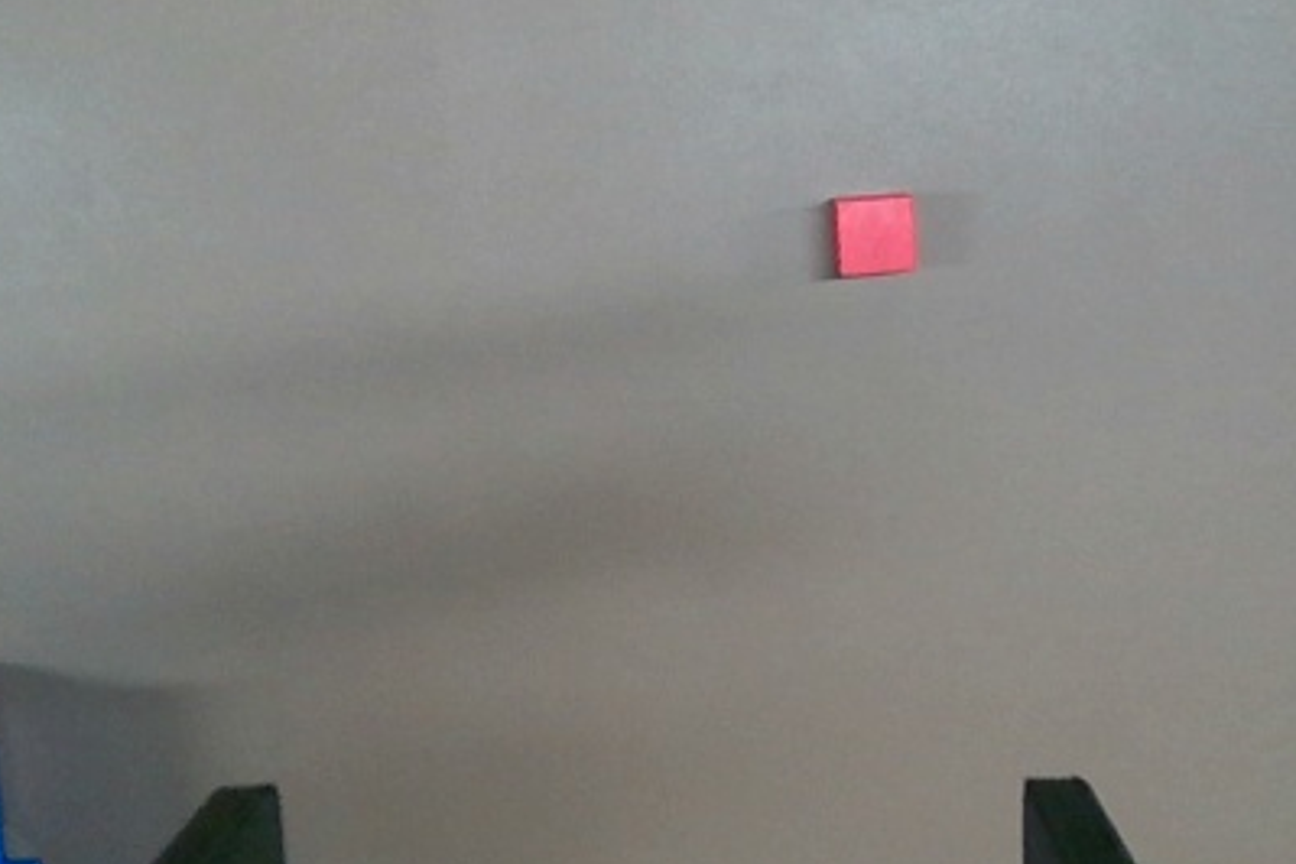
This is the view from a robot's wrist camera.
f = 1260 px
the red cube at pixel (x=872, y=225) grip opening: 3.7 centimetres
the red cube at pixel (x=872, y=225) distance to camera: 59.4 centimetres
